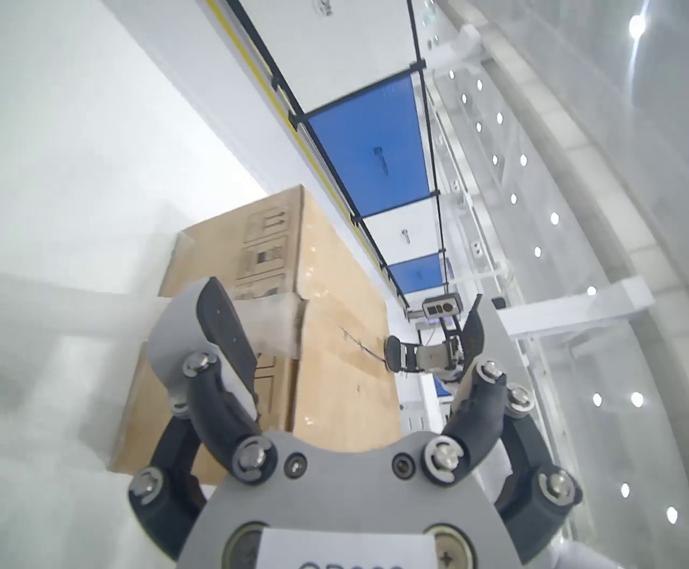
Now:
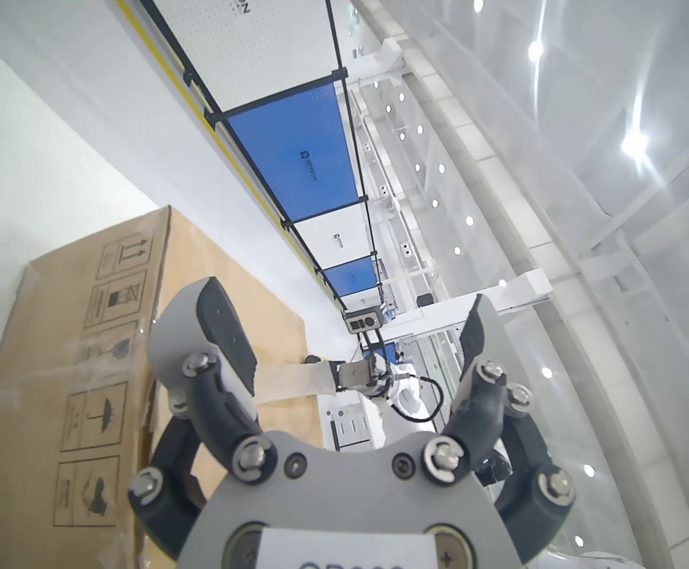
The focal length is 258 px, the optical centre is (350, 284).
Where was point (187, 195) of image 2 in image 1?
[271, 191]
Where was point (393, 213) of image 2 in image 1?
[464, 209]
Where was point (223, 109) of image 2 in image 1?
[305, 110]
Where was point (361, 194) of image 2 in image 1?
[433, 188]
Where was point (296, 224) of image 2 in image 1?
[365, 219]
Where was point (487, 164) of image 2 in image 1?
[578, 154]
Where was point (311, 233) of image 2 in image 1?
[379, 228]
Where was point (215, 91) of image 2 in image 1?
[298, 94]
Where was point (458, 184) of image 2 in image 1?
[543, 176]
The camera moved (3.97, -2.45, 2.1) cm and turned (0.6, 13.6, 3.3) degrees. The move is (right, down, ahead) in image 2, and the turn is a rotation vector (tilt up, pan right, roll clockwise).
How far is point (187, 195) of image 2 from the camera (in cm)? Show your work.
Match in image 1: (271, 191)
Lens distortion: small
Corrected for the turn = (271, 191) rotated by (-0.6, -13.6, -3.3) degrees = (192, 191)
Parallax in x = 192 - 187 = 5 px, too small to triangulate
Estimated depth: about 151.2 cm
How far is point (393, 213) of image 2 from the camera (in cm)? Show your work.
Match in image 1: (464, 209)
Lens distortion: small
Corrected for the turn = (464, 209) rotated by (-0.6, -13.6, -3.3) degrees = (392, 213)
Parallax in x = 392 - 393 = -1 px, too small to triangulate
Estimated depth: about 699.8 cm
